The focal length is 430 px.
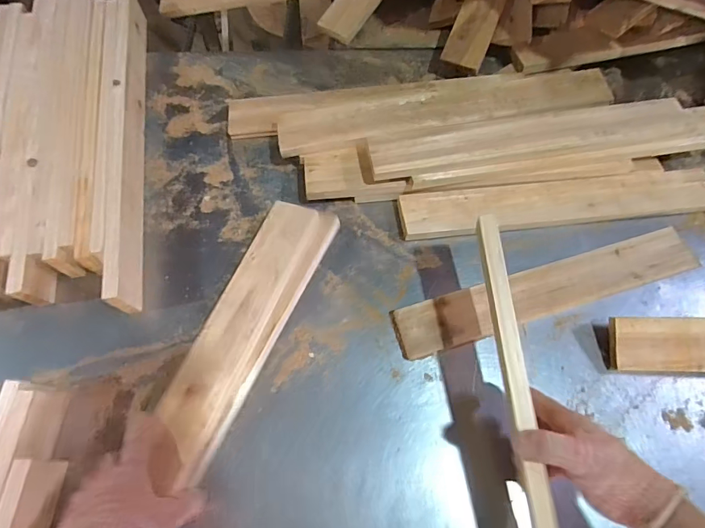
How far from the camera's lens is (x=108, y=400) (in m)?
0.552

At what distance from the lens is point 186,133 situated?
0.718m

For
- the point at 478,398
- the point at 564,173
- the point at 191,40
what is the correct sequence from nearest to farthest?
the point at 478,398 → the point at 564,173 → the point at 191,40

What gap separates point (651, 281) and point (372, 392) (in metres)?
0.439

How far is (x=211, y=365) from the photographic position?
1.721ft

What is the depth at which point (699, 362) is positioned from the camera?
0.551 meters

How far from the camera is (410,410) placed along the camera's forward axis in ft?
1.810

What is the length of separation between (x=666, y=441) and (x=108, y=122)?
882mm

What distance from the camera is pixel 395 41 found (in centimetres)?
83.1

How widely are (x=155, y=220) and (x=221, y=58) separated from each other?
1.143ft

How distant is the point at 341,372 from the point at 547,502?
0.887 ft

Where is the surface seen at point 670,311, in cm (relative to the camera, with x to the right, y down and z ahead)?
(46.3, 6.9, 62.2)

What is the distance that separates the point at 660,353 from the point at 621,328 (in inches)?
2.13

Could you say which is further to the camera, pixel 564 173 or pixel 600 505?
pixel 564 173

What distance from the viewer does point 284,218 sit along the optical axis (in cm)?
61.1

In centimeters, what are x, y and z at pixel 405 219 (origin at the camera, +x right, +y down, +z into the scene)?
(7.9, -6.7, 64.2)

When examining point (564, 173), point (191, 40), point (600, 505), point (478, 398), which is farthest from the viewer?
point (191, 40)

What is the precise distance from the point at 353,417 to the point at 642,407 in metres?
0.380

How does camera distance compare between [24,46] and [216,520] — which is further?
[24,46]

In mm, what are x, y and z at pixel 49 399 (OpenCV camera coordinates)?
(-359, 161, 510)

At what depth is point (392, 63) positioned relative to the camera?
79.5 centimetres

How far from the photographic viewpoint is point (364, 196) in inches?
25.89
